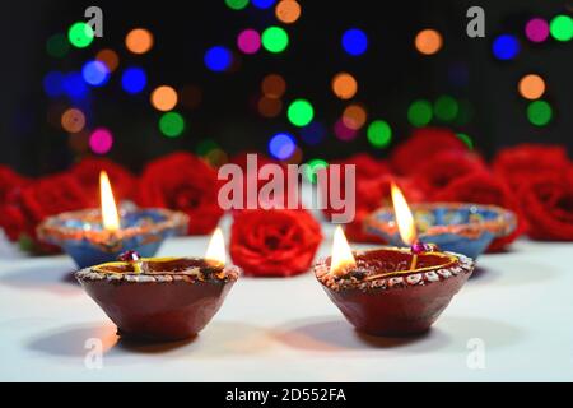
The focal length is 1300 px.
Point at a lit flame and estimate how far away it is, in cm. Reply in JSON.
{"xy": [404, 216], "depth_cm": 60.9}
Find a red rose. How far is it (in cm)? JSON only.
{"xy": [274, 241], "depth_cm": 69.8}
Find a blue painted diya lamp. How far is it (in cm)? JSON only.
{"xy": [111, 230], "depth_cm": 66.0}
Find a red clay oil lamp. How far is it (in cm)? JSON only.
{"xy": [162, 292], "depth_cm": 54.7}
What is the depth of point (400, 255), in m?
0.60
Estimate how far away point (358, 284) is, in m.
0.55
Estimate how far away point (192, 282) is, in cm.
54.9
